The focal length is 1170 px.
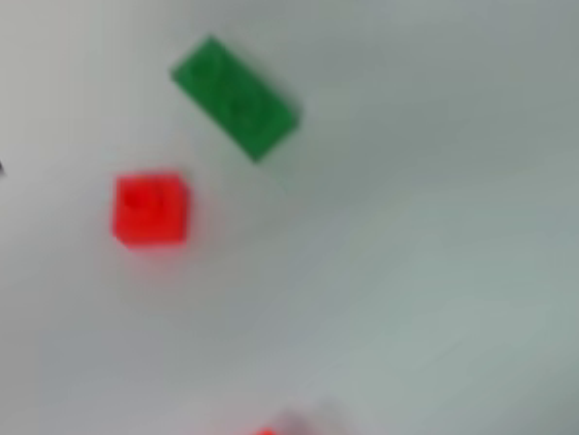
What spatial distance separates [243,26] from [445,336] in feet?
0.341

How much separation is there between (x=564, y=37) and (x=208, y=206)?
9.9 centimetres

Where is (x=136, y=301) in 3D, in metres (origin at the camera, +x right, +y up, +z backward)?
(-0.037, -0.021, -0.296)

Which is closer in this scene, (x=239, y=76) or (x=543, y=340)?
(x=543, y=340)

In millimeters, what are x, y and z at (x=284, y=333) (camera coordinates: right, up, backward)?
(-1, -28, -282)

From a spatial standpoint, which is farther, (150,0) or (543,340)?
(150,0)

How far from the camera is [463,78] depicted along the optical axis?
0.297 meters

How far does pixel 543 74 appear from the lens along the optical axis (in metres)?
0.291

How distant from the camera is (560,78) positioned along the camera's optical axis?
0.950 feet

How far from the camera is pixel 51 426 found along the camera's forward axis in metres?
0.288

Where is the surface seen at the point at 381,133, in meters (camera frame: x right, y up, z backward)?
(0.023, 0.021, -0.297)

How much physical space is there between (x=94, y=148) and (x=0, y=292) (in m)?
0.044

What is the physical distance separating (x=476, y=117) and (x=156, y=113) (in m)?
0.084

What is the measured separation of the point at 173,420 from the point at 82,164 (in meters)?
0.075

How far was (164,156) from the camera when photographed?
0.311 m

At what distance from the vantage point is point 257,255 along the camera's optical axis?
0.959ft

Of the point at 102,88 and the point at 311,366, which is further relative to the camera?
the point at 102,88

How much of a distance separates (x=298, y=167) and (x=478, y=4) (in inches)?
2.47

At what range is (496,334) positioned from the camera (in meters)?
0.268

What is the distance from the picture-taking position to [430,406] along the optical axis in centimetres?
26.5

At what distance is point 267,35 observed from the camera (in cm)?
31.7
